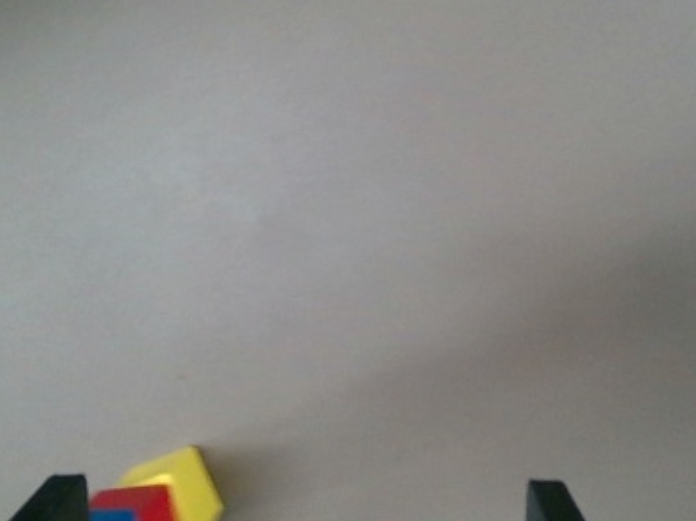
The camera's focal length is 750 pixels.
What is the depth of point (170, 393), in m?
0.513
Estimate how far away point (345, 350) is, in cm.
49.6
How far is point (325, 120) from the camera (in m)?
0.485
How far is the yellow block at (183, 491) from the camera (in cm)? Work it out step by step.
Physical span ≈ 5.7 cm
Opposite edges: (151, 460), (214, 520)
Span in pixels = √((214 − 151)² + (520 − 460)²) = 87 px
Distance from the camera = focal length × physical span ÷ span in pixels = 750 × 5.7 ÷ 87 = 49.1 cm
